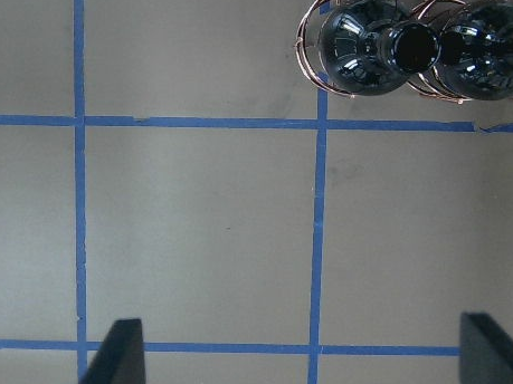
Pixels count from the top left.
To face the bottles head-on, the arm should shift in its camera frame up.
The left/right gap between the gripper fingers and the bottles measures 5.6 cm right.
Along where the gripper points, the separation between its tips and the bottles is 17.0 cm.
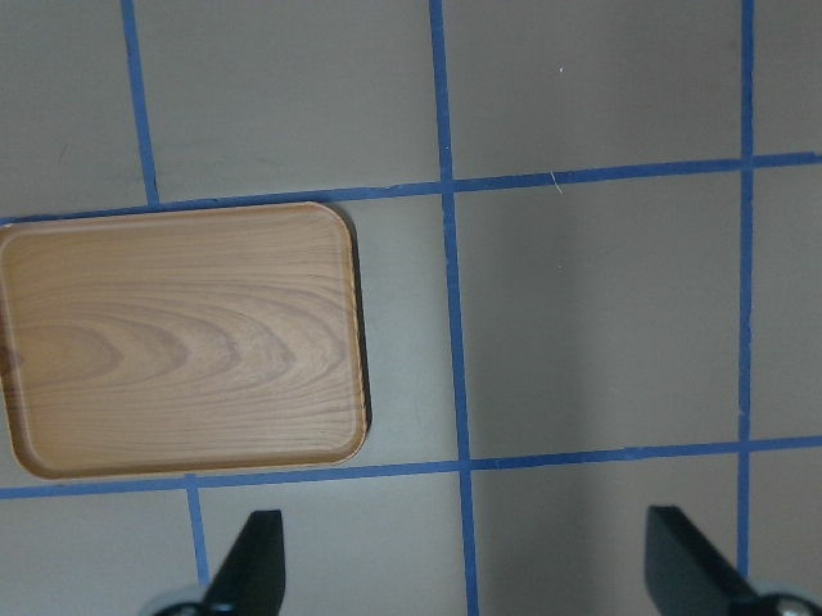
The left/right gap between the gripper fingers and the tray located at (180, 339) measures 20.9 cm left.
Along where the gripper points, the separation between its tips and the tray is 34.1 cm.
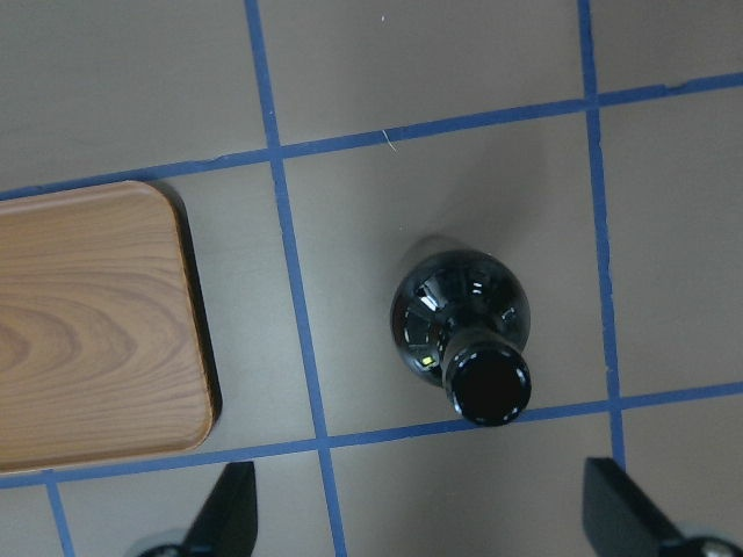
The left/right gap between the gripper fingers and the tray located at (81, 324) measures 24.4 cm left.
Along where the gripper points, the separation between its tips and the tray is 26.6 cm.
